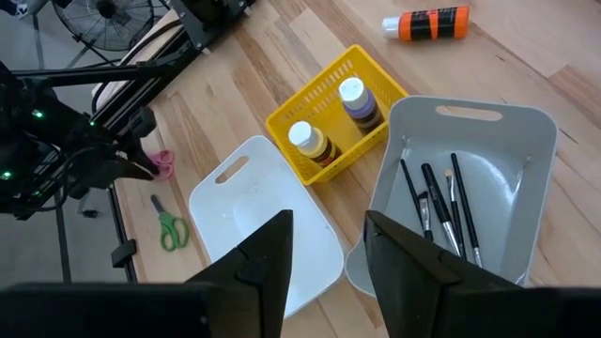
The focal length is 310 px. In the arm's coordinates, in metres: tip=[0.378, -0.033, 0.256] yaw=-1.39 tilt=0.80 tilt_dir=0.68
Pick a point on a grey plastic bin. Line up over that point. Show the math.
Grey plastic bin: pixel (503, 148)
Where the gripper would land: (415, 257)
Gap right in the picture ≈ 0.101 m
Gap up in the picture ≈ 0.108 m
Picture right, in the arm's axes = (cos(yaw), sin(yaw)) = (cos(-1.39), sin(-1.39)) = (0.180, -0.984)
Picture up, in the arm's axes = (-sin(yaw), cos(yaw)) = (0.984, 0.180)
Move = gap right × picture right + gap up × picture up = 0.101 × (0.180, -0.984) + 0.108 × (0.984, 0.180) = (0.124, -0.080) m
Target = tip + move = (0.378, -0.033) + (0.124, -0.080) = (0.502, -0.113) m
Distance to move = √(0.124² + (-0.080)²) = 0.148 m
Lined up before moving (within 0.02 m)? 0.148 ≥ 0.02, so no
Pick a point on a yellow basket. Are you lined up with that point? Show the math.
Yellow basket: pixel (314, 106)
Where the gripper would land: (415, 257)
Gap right in the picture ≈ -0.107 m
Gap up in the picture ≈ 0.198 m
Picture right, in the arm's axes = (cos(yaw), sin(yaw)) = (cos(-1.39), sin(-1.39)) = (0.180, -0.984)
Picture up, in the arm's axes = (-sin(yaw), cos(yaw)) = (0.984, 0.180)
Move = gap right × picture right + gap up × picture up = -0.107 × (0.180, -0.984) + 0.198 × (0.984, 0.180) = (0.176, 0.141) m
Target = tip + move = (0.378, -0.033) + (0.176, 0.141) = (0.554, 0.108) m
Distance to move = √(0.176² + 0.141²) = 0.226 m
Lined up (within 0.02 m)? 0.226 ≥ 0.02, so no
